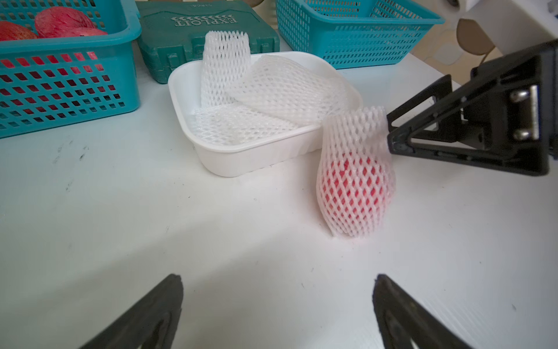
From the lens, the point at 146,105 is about 297 millimetres away.
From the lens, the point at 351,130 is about 187 millimetres away.
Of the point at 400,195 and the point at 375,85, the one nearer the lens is the point at 400,195.
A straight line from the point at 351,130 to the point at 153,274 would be 225 millimetres long.
